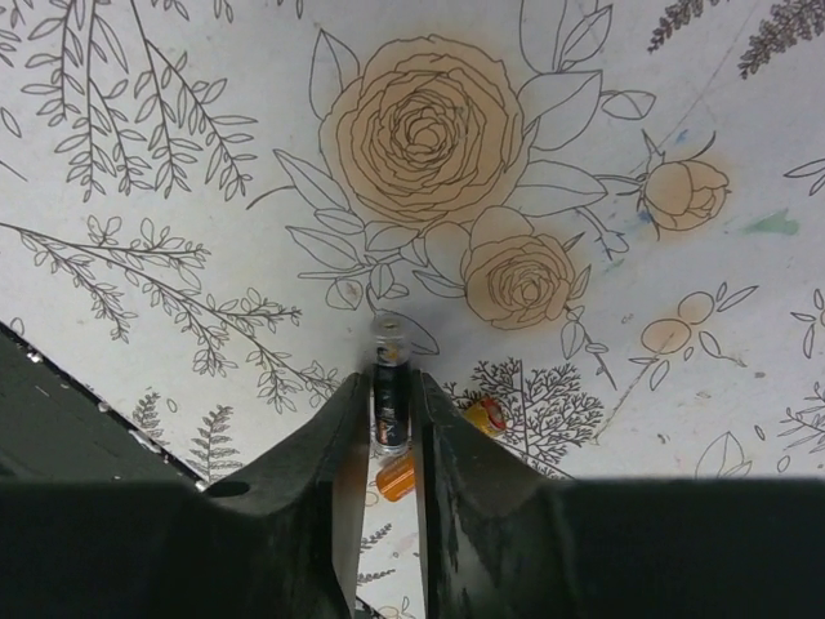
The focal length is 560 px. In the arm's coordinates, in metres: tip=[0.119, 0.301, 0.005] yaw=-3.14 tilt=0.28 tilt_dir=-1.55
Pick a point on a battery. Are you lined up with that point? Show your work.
Battery: pixel (391, 387)
Spot straight below the gripper: (388, 384)
Gap right in the image ≈ 0.000 m
Gap up in the image ≈ 0.001 m
Image right, in the arm's axes = (cos(yaw), sin(yaw)) = (cos(-3.14), sin(-3.14)) = (-1.000, -0.002)
Image up, in the arm's axes = (-sin(yaw), cos(yaw)) = (0.002, -1.000)
Move = gap right * image right + gap up * image up = 0.000 * (-1.000, -0.002) + 0.001 * (0.002, -1.000) = (0.000, -0.001) m
Goal = tip + move = (0.119, 0.301) + (0.000, -0.001) = (0.119, 0.300) m
Length of the move = sqrt(0.000^2 + (-0.001)^2) = 0.001 m
Lined up (within 0.02 m)? 0.001 < 0.02, so yes
